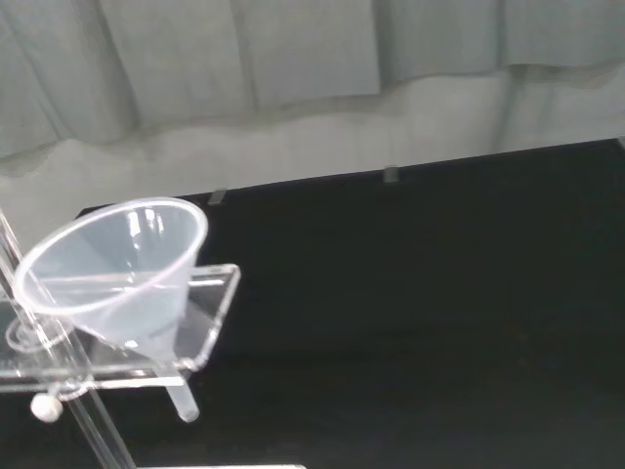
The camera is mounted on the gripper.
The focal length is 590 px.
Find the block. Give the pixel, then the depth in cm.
The camera can't see the block from here.
Could you work out the distance between the point at 77,118 and the funnel at 117,270 (cm)?
91 cm
The point at 183,147 from the point at 61,344, distance (cm)?
91 cm
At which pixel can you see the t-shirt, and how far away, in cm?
I don't see the t-shirt anywhere in the frame.
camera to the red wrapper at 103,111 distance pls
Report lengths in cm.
I can't find the red wrapper in this picture.
